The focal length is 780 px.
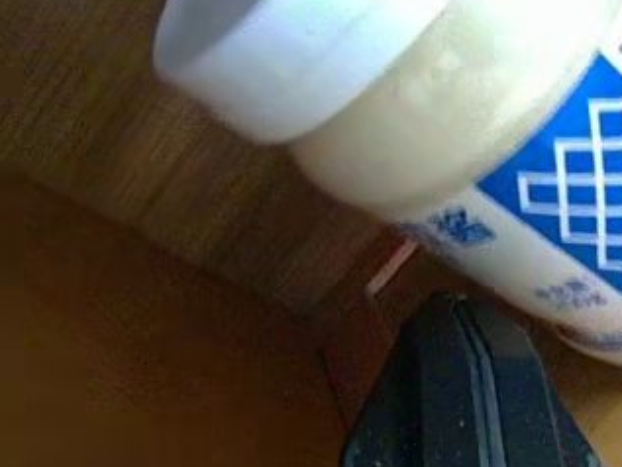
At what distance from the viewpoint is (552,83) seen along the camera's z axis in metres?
0.086

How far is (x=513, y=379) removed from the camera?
0.280 ft

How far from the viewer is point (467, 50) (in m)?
0.084

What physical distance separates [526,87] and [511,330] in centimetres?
3.5

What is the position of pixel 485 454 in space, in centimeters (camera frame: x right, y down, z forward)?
(1.6, 2.0, 7.0)

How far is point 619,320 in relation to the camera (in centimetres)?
11.1

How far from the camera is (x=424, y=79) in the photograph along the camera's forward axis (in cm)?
8.6

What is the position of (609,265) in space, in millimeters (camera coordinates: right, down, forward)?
(41, 4, 102)

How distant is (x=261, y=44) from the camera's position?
8.2cm

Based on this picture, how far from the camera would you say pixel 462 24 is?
0.083m

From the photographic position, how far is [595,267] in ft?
0.336

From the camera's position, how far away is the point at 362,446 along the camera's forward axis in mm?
77

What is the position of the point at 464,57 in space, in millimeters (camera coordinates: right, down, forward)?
(17, -19, 84)
